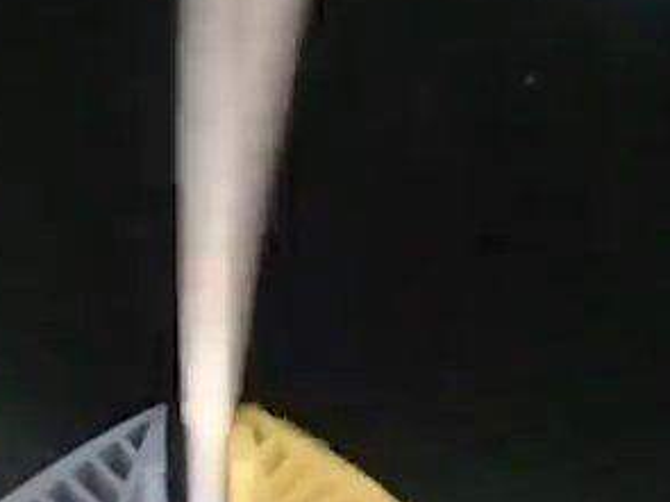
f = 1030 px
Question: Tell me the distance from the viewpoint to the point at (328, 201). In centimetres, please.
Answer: 11 centimetres from the camera.

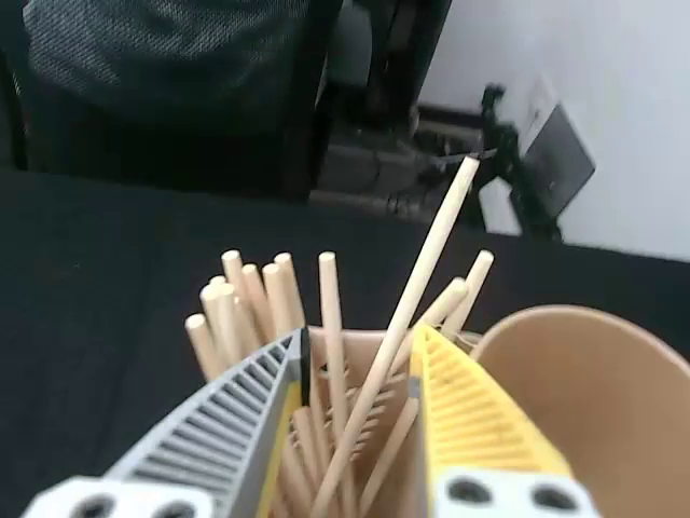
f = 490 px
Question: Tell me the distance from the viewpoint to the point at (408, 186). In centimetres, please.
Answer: 148 centimetres from the camera.

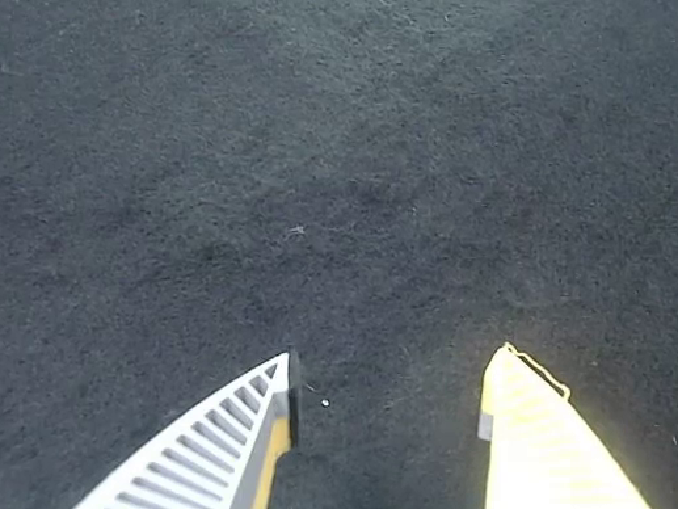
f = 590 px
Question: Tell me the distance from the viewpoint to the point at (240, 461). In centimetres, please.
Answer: 10 centimetres from the camera.

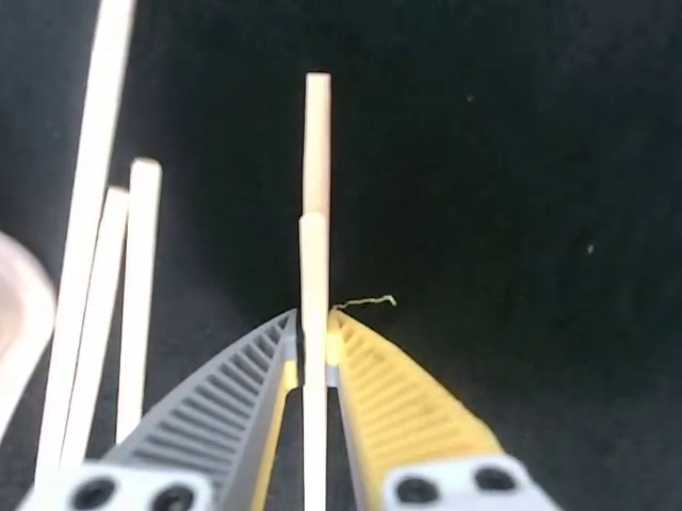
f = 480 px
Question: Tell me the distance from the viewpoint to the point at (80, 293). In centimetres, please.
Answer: 12 centimetres from the camera.

